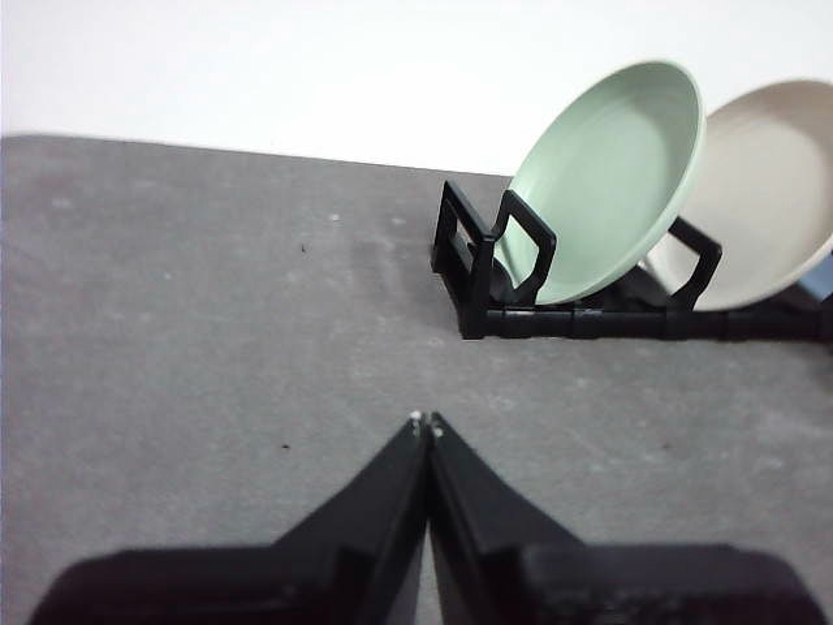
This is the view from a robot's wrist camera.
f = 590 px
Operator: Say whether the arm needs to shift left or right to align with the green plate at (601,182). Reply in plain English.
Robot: From the hand's current position, the green plate at (601,182) is to the right.
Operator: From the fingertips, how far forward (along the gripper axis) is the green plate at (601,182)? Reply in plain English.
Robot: The approach depth from the fingertips to the green plate at (601,182) is about 0.360 m.
